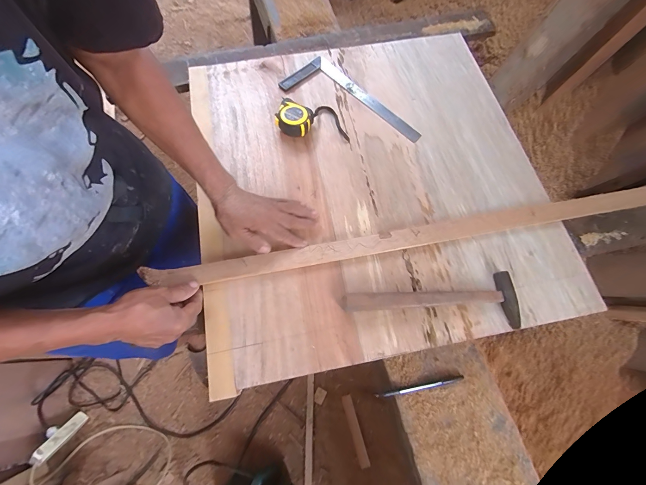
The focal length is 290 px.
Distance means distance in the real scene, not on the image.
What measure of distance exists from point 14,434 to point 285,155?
1.195 m

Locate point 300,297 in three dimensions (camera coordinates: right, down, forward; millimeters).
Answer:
(-38, 91, 479)

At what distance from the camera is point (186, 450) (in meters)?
0.946

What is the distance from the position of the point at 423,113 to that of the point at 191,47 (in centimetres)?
161.6

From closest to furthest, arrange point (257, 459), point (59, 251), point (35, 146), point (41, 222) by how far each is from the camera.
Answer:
point (35, 146), point (41, 222), point (59, 251), point (257, 459)

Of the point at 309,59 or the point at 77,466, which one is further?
the point at 77,466

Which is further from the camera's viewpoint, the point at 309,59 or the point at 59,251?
the point at 309,59

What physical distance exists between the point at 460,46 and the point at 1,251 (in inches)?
34.24

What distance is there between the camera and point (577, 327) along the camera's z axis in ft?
2.583

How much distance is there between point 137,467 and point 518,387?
1.222 metres

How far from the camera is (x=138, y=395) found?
102.2 centimetres

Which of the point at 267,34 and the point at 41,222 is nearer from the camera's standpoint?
the point at 41,222

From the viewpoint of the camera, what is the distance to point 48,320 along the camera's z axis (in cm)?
32.7

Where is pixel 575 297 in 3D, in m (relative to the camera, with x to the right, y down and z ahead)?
(0.428, 0.093, 0.486)

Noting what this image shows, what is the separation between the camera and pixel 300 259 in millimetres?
490

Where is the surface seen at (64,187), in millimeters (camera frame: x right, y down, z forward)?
(-243, -52, 269)

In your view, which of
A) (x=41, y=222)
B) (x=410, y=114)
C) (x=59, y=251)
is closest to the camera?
(x=41, y=222)

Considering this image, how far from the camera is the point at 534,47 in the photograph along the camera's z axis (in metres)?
0.781

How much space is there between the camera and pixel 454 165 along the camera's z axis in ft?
1.852

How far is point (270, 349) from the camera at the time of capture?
1.483ft

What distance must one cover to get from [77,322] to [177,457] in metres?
0.865

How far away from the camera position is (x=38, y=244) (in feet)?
0.850

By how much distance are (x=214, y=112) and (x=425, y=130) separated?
17.43 inches
